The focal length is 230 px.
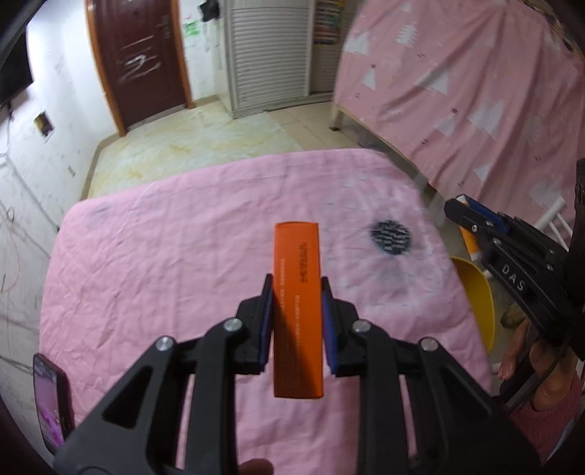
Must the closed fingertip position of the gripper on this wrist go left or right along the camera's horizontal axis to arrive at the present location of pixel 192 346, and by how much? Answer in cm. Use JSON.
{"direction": "left", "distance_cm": 3.8}

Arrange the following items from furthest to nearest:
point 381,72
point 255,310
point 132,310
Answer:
point 381,72 → point 132,310 → point 255,310

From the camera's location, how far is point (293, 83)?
69.89 inches

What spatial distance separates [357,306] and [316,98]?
2.31 m

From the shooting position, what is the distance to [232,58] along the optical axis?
52.29 inches

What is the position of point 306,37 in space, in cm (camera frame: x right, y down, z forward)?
(9.3, -168.0, 141.5)

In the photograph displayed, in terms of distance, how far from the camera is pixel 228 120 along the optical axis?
1797 millimetres

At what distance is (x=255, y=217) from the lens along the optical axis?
0.837ft

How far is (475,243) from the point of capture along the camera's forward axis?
0.471 feet

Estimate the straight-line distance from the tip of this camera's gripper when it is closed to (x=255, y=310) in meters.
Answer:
0.04

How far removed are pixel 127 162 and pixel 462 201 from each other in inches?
84.10

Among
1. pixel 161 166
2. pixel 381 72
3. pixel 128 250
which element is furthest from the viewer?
pixel 161 166

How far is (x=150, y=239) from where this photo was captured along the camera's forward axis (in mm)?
229

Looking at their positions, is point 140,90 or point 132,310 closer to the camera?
point 132,310

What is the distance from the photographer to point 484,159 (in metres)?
0.78

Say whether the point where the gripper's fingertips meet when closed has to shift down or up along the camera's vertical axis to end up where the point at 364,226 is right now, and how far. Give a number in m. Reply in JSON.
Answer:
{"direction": "up", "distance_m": 0.039}

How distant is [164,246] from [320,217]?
18.5cm

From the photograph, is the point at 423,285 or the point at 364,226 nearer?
the point at 423,285

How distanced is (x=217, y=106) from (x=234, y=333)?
2.46 m

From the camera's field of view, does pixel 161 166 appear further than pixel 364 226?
Yes

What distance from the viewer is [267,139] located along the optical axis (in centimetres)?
162.1

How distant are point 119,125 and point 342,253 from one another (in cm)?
259.2

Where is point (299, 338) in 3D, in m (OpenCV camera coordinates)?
(0.001, 0.048, 0.092)

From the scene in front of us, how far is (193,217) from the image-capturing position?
0.25 meters

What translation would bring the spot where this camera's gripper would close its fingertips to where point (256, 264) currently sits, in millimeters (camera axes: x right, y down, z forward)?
(-39, -1, 92)

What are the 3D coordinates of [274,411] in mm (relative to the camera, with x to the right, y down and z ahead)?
(-18, 148, 139)

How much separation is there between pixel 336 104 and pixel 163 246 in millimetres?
1711
